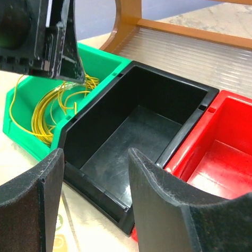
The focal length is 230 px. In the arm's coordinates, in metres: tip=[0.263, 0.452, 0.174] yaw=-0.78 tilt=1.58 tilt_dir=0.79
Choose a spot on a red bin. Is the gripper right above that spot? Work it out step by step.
Red bin: pixel (250, 151)
Spot straight below the gripper: (114, 210)
Gap right in the image ≈ 0.163 m
Gap up in the image ≈ 0.067 m
Image right, in the arm's axes = (cos(yaw), sin(yaw)) = (cos(-0.78), sin(-0.78)) = (0.711, -0.703)
Image up, in the arm's axes = (-sin(yaw), cos(yaw)) = (0.703, 0.711)
Move = gap right × image right + gap up × image up = 0.163 × (0.711, -0.703) + 0.067 × (0.703, 0.711) = (0.163, -0.067) m
Goal = tip + move = (0.263, 0.452) + (0.163, -0.067) = (0.426, 0.385) m
Distance to move = √(0.163² + (-0.067)²) = 0.176 m
Lined up (within 0.02 m)? 0.176 ≥ 0.02, so no
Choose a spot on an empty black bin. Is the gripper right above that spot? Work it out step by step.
Empty black bin: pixel (144, 129)
Spot straight below the gripper: (114, 210)
Gap right in the image ≈ 0.046 m
Gap up in the image ≈ 0.127 m
Image right, in the arm's axes = (cos(yaw), sin(yaw)) = (cos(-0.78), sin(-0.78)) = (0.711, -0.703)
Image up, in the arm's axes = (-sin(yaw), cos(yaw)) = (0.703, 0.711)
Move = gap right × image right + gap up × image up = 0.046 × (0.711, -0.703) + 0.127 × (0.703, 0.711) = (0.122, 0.058) m
Goal = tip + move = (0.263, 0.452) + (0.122, 0.058) = (0.385, 0.510) m
Distance to move = √(0.122² + 0.058²) = 0.135 m
Lined up (within 0.02 m)? 0.135 ≥ 0.02, so no
